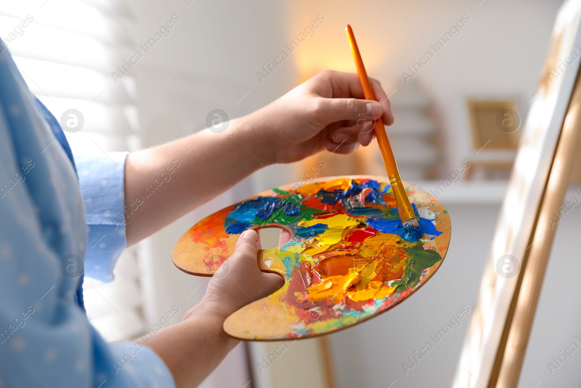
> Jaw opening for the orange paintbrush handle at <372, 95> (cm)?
About 1.1 cm across.
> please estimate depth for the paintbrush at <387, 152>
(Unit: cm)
49.4 cm or so.
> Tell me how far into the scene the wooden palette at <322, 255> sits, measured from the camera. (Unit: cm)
The camera is 44.0 cm from the wooden palette at <322, 255>.
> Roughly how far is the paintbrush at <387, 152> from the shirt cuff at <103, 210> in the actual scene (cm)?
Just about 28.8 cm.
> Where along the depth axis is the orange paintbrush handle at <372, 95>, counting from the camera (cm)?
52.3 cm from the camera.
